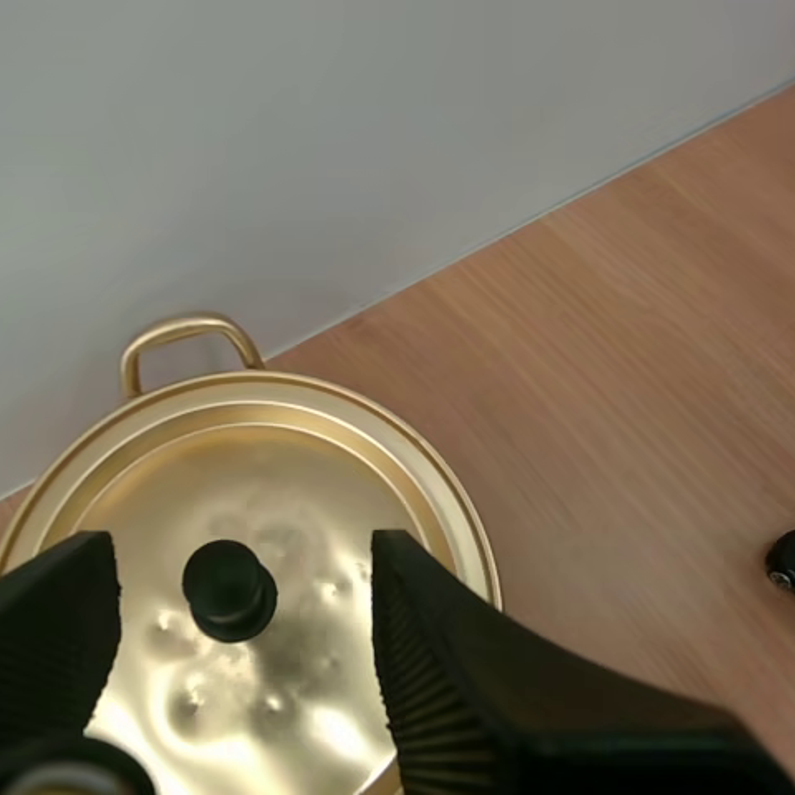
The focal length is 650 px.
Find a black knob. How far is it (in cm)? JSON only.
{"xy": [229, 590], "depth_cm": 19.2}
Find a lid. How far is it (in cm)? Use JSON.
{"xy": [285, 481], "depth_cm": 23.2}
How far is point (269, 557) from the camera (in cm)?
21.7
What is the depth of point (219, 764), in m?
0.192
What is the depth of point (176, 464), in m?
0.238
